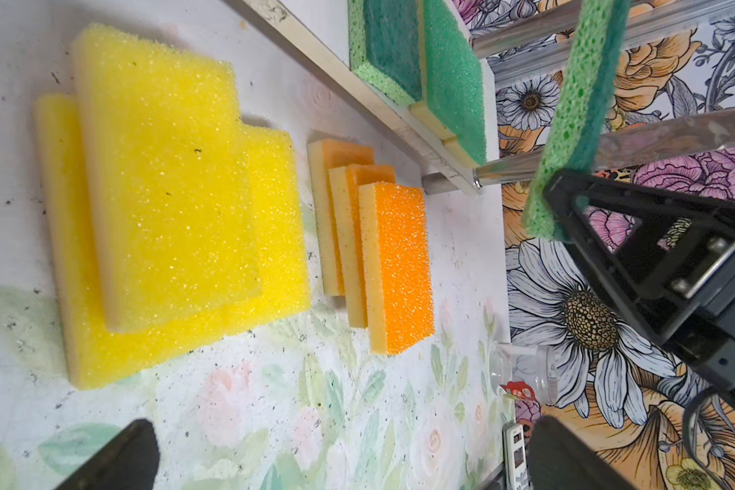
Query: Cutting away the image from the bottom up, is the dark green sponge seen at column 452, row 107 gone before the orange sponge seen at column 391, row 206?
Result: no
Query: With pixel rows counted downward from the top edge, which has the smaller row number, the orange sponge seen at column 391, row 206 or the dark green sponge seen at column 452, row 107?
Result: the dark green sponge
